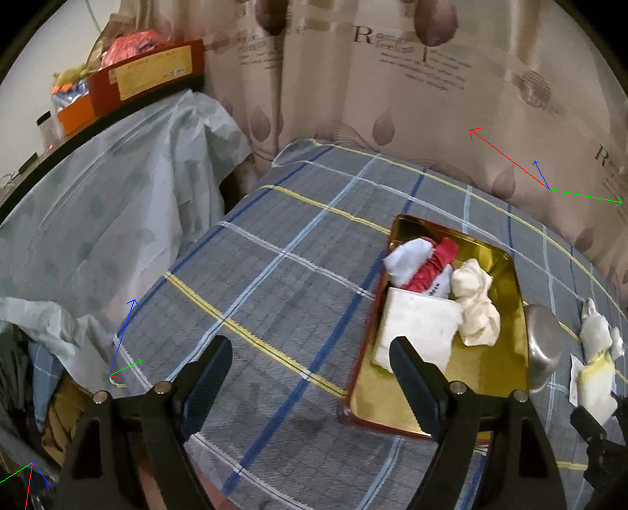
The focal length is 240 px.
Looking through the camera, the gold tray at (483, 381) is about 18.7 centimetres away.
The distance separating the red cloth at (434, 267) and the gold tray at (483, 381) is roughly 13.9 centimetres.
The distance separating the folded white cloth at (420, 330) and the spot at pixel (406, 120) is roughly 43.0 centimetres.
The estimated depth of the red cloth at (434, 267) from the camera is 22.6 centimetres.
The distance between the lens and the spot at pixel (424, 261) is 22.3 centimetres.
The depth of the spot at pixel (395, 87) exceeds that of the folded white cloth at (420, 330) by 17.0 centimetres.
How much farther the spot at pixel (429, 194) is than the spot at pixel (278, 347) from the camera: 16.7 centimetres.
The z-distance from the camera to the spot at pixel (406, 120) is 39.6 centimetres.
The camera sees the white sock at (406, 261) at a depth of 21.0 centimetres.
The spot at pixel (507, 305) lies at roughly 21.8 centimetres from the camera.
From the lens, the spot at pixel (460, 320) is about 18.2 centimetres away.
